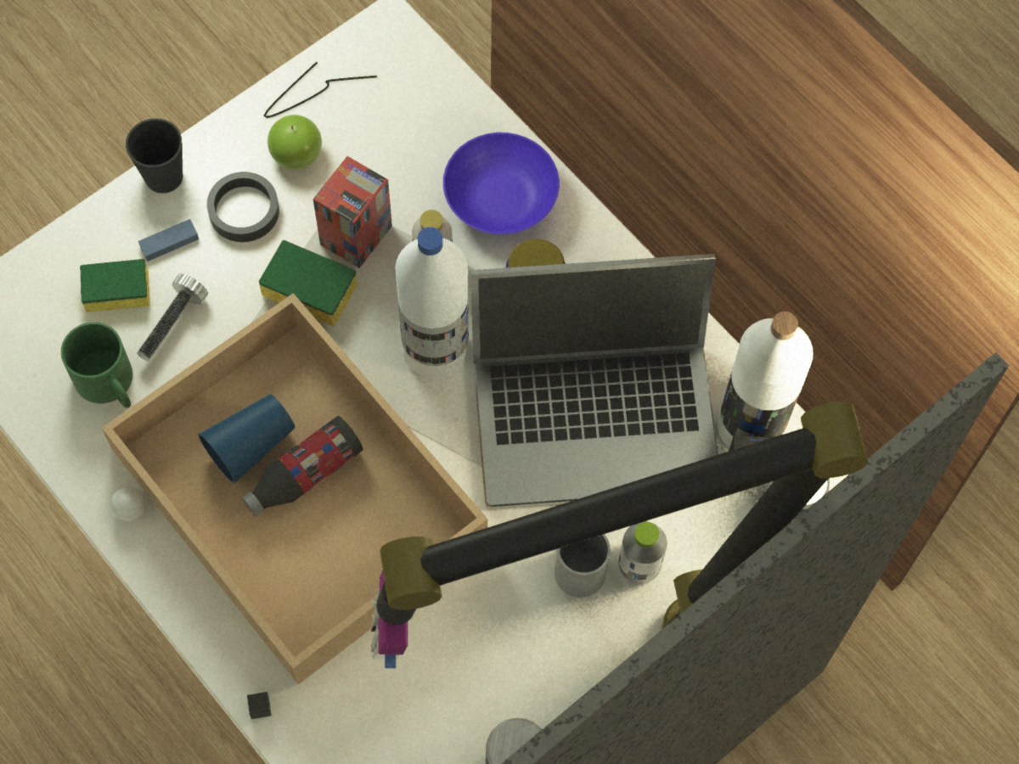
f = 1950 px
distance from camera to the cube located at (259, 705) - 2.36 m.
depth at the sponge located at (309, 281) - 2.58 m.
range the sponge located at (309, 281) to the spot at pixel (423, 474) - 0.30 m.
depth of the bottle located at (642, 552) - 2.38 m.
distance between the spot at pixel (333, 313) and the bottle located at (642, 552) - 0.53 m.
